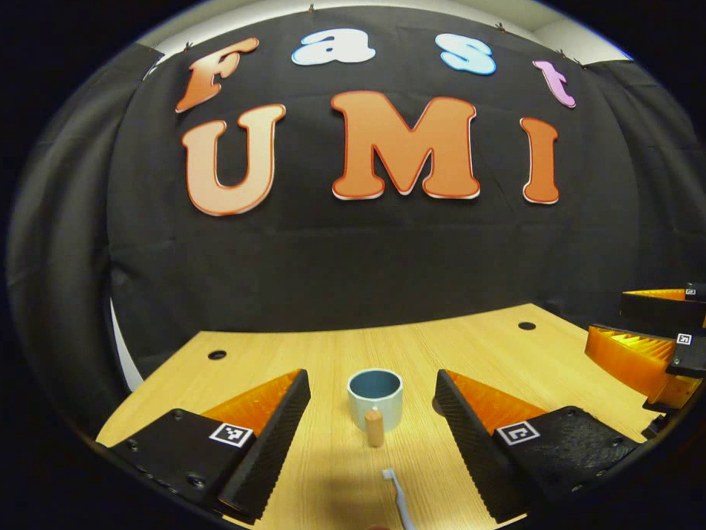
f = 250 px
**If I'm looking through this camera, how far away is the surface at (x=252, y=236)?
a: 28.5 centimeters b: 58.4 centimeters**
b

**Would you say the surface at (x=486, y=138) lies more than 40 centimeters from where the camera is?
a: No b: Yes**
b

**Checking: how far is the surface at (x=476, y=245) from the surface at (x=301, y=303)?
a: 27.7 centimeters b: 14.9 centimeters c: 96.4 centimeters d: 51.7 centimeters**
d

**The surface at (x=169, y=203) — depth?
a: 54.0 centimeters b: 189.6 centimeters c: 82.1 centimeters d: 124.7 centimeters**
a

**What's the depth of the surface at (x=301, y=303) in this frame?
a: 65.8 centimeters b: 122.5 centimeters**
a

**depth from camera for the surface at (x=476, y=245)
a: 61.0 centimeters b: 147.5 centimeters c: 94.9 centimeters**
a

